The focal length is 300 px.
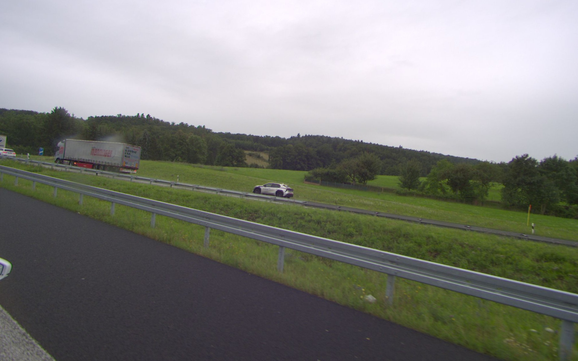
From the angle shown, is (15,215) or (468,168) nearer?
(15,215)

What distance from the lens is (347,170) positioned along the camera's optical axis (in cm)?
5459

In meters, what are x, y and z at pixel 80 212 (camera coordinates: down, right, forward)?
(0.69, -6.25, 8.86)

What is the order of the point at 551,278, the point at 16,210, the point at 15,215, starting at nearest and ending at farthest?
the point at 551,278 < the point at 15,215 < the point at 16,210

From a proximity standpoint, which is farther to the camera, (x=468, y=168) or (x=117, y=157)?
(x=468, y=168)

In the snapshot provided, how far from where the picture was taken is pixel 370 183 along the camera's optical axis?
203ft

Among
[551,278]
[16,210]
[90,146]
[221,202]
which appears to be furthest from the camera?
[90,146]

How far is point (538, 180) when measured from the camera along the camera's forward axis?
167 ft

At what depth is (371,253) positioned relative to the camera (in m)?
7.62

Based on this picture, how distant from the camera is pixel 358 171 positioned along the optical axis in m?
55.3

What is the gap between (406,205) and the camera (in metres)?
37.9

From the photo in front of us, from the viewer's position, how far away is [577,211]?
51.1m

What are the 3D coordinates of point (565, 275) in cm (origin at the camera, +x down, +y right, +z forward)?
(175, 580, 627)

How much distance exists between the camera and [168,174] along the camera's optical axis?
49697mm

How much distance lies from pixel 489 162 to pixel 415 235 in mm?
57542

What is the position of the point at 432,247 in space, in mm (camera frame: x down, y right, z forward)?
(1442, 3638, 7618)

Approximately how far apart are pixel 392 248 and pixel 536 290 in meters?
2.95

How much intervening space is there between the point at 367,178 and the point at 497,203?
26.7m

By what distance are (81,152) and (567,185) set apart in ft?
267

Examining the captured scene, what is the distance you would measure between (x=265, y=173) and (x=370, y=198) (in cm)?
2628

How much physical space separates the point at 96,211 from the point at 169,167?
157ft

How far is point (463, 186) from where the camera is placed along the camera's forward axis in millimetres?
56364

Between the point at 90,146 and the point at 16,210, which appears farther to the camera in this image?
the point at 90,146
